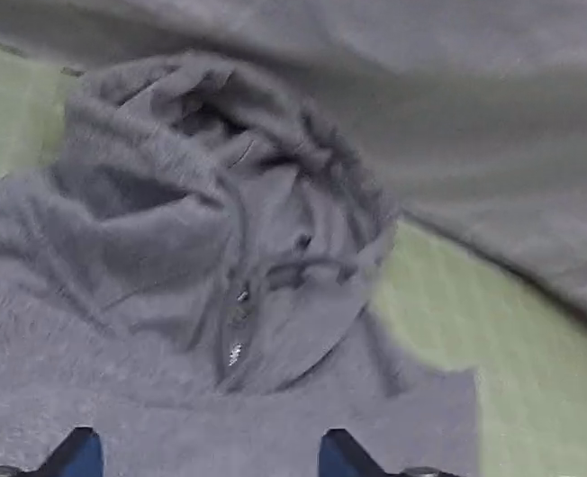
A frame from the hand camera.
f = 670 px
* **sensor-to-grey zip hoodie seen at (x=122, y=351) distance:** 0.273 meters.
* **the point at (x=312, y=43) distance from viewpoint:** 0.440 meters.
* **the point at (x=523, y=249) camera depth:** 0.603 meters.
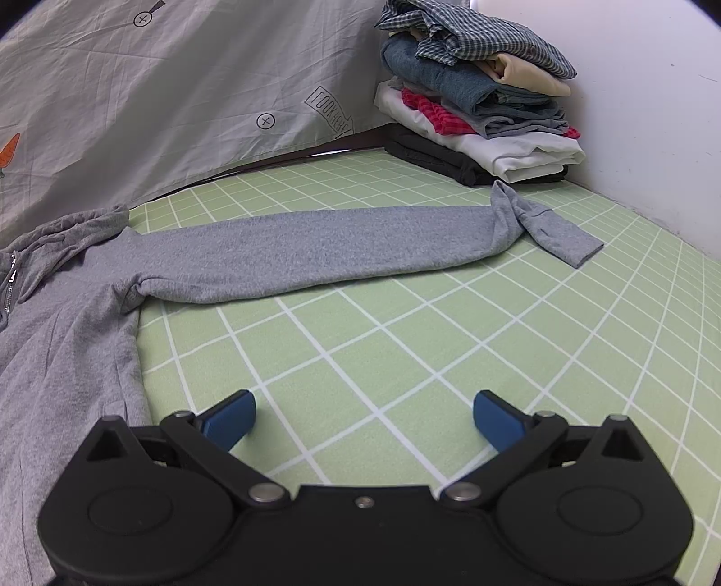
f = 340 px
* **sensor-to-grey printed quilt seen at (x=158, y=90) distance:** 0.333 meters.
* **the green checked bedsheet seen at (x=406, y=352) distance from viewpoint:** 0.181 meters.
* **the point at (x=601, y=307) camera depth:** 0.217 meters.
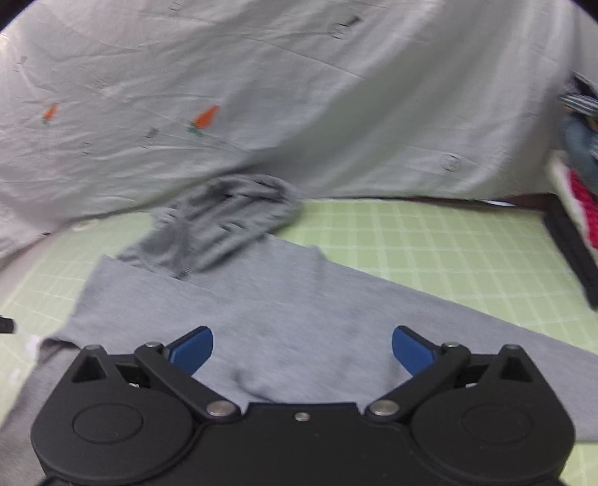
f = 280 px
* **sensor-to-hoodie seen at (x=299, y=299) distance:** 0.298 meters.
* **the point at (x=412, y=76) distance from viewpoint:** 0.340 meters.
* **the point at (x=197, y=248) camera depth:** 0.374 meters.
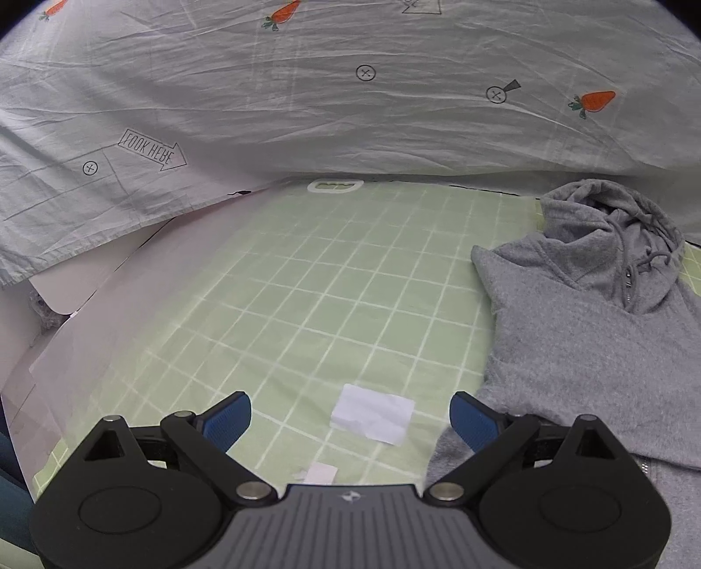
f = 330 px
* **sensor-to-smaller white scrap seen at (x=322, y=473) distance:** 0.212 meters.
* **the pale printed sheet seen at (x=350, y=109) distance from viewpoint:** 0.430 meters.
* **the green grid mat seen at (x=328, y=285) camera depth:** 0.348 meters.
